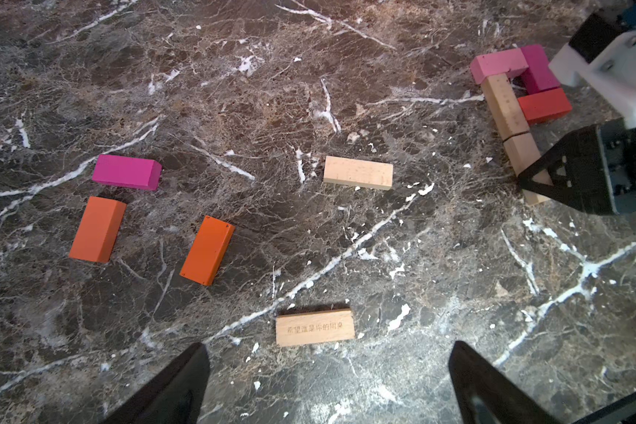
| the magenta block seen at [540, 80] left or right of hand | right |
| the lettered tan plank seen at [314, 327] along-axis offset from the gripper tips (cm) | 10.3 |
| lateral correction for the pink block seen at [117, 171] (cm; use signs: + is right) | -22.2 |
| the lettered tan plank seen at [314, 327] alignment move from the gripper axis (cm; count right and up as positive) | (-1.1, -10.8) |
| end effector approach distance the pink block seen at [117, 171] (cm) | 19.2 |
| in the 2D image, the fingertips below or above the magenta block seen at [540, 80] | below |
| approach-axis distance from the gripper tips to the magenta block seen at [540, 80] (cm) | 27.7 |
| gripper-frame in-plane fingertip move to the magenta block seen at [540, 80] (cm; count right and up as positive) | (26.3, 8.9) |
